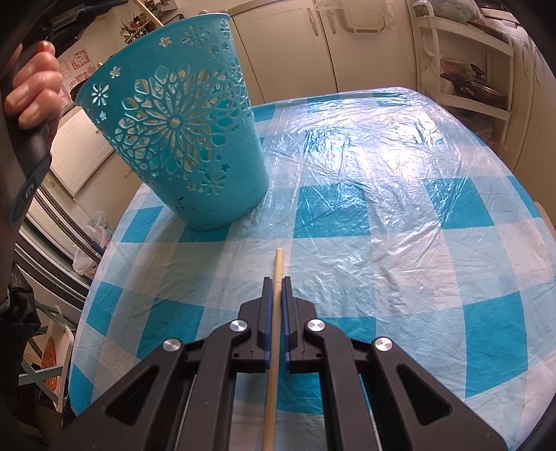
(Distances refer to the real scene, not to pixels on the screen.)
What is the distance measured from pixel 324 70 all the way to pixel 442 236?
0.917m

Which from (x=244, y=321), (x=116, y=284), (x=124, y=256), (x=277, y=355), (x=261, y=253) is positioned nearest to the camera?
(x=244, y=321)

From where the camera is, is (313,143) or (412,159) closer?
(412,159)

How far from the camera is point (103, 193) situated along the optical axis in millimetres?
840

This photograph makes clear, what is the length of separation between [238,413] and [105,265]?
0.232 metres

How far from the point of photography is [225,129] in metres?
0.127

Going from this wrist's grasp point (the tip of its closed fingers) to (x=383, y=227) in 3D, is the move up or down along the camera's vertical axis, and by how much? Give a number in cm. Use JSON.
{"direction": "up", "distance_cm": 4.0}

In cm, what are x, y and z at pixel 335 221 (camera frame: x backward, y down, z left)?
(-15.1, -0.8, -4.1)

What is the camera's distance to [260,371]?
0.215 feet

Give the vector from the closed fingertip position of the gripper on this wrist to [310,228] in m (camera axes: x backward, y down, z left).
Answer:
(-0.024, -0.039, -0.022)

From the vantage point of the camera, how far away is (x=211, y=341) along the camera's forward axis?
0.221 feet

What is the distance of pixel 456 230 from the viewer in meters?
0.113

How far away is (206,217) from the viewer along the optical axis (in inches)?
6.59

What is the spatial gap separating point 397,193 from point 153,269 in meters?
0.222

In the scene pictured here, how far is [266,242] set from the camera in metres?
0.156

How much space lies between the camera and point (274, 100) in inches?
35.67

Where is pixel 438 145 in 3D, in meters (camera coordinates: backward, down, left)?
(-0.167, -0.092, -0.171)

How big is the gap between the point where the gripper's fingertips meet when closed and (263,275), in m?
0.017

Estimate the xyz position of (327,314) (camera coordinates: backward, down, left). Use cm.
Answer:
(-11.2, 4.6, -2.8)

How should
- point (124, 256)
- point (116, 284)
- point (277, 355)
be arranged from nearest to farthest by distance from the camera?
point (277, 355)
point (116, 284)
point (124, 256)

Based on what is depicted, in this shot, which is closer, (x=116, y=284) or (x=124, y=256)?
(x=116, y=284)

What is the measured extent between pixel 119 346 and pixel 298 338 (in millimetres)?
167

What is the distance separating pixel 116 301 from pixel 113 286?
2.3cm

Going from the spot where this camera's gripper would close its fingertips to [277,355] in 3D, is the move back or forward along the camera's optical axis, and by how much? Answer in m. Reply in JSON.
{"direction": "back", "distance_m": 0.027}

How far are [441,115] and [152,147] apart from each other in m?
0.335

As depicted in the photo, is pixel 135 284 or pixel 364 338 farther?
pixel 135 284

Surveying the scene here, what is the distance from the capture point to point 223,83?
0.350 feet
